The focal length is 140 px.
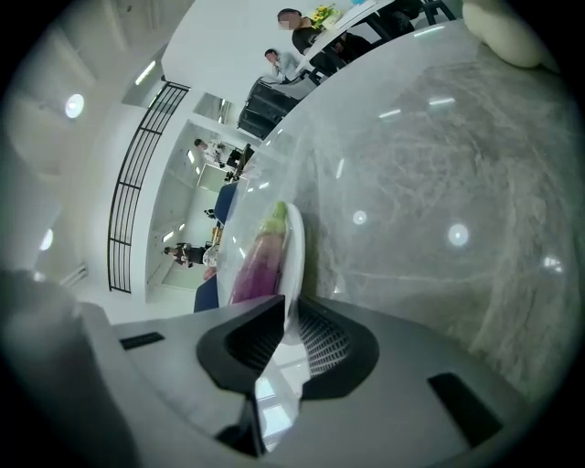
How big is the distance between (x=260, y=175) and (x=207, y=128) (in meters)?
4.061

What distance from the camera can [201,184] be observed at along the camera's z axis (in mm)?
4930

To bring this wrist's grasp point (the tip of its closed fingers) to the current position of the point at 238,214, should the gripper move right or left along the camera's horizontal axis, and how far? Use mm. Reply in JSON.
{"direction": "left", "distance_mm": 204}

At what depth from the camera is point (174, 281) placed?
11.564 feet

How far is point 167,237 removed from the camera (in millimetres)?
3774

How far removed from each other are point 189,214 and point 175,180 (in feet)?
5.342

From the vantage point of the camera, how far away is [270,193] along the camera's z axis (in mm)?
270

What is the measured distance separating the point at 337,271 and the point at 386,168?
0.287 ft

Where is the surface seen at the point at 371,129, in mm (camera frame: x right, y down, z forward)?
(74, -96, 102)

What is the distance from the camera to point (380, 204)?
0.086 meters

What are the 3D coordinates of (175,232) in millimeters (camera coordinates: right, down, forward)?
(-4271, 48, 4126)

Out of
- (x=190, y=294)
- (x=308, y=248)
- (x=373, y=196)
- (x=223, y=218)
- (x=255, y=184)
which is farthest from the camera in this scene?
(x=190, y=294)

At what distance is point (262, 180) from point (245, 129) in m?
3.543

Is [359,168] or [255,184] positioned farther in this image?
[255,184]

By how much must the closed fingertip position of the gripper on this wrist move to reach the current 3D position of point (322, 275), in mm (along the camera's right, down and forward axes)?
(32, -15, 7)

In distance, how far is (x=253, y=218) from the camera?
12.72 inches

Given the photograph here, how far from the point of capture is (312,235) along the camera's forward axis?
0.452 ft

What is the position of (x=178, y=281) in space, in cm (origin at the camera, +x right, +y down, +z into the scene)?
(-374.6, 166.9, 362.9)

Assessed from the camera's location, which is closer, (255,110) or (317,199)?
(317,199)

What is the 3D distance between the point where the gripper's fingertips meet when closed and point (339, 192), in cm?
10.3

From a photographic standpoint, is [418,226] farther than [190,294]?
No

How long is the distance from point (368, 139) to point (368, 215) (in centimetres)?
7.5

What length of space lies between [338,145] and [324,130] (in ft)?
0.175

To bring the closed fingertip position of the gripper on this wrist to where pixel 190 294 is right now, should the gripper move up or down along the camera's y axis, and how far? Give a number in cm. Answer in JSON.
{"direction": "down", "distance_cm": 202.4}

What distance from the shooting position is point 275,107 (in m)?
2.049

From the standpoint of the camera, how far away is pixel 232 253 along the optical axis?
1.407 feet

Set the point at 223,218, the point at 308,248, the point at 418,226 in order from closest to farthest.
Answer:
1. the point at 418,226
2. the point at 308,248
3. the point at 223,218
